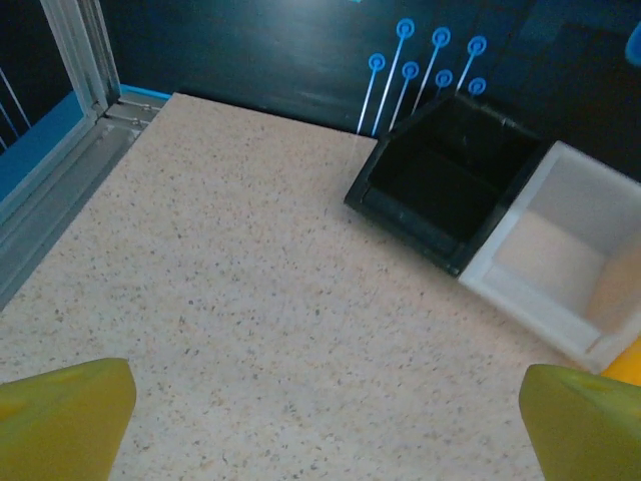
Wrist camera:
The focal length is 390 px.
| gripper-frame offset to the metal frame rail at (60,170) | 11.0 in to the left; 1.8 in down; 12.6 in forward. |
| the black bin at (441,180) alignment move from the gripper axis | 5.0 in to the right; 2.6 in down. |
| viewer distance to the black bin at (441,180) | 17.0 in. |
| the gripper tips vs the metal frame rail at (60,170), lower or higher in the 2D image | Lower. |
